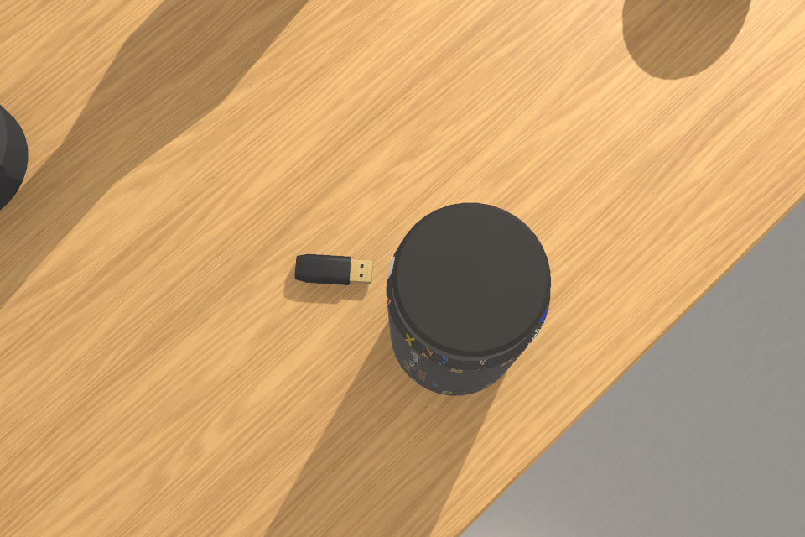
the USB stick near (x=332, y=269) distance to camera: 47 cm.
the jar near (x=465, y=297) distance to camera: 34 cm.
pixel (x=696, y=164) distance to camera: 50 cm.
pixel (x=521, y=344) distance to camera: 36 cm.
